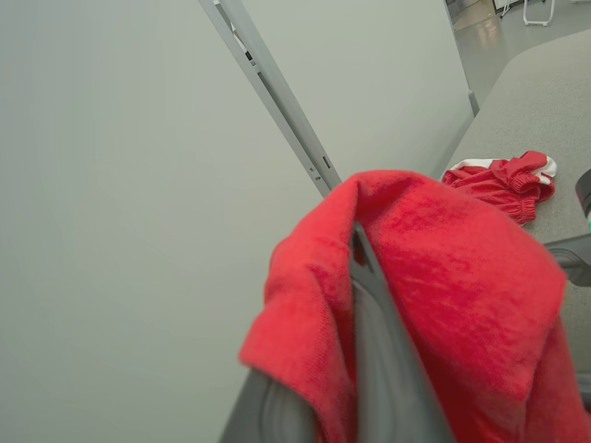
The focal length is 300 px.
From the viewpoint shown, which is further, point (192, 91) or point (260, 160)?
point (260, 160)

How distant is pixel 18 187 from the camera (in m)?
0.445

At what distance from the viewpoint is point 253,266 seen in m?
0.677

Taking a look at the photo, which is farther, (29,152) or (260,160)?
(260,160)

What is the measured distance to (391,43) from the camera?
3.023 ft

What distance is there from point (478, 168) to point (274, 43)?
1.702 ft

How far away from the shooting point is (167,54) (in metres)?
0.558

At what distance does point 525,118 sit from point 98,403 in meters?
1.032

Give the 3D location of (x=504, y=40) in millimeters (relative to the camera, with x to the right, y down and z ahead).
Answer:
(1791, -1568, 2349)

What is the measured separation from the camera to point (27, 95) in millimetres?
445

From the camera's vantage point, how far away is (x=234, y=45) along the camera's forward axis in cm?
63.5

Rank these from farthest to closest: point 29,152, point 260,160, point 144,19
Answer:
point 260,160, point 144,19, point 29,152

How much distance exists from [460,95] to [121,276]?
4.466 ft

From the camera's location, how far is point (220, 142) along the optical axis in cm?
62.6

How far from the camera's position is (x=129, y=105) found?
527 millimetres

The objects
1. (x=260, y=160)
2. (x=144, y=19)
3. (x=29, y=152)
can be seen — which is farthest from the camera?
(x=260, y=160)

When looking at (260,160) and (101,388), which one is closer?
(101,388)

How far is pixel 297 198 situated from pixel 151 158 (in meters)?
0.323

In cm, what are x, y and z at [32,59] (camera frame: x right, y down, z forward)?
(-37.3, -23.0, 44.5)

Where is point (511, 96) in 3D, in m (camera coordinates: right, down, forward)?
(0.588, -0.345, 0.744)

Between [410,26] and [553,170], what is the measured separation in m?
0.794

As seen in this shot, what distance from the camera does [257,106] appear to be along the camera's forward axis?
0.671 m

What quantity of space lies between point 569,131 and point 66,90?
86.9cm
